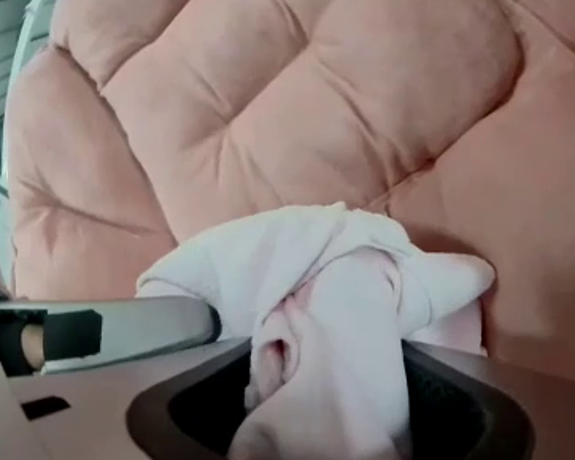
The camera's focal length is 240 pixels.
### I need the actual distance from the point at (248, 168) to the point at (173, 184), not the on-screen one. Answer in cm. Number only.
8.3

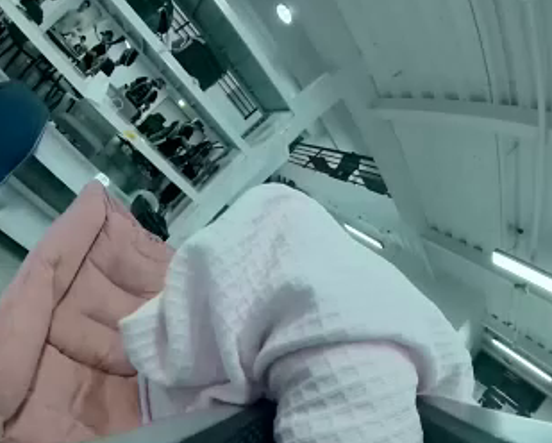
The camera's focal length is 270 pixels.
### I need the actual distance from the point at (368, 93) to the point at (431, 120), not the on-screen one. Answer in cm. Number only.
72.9

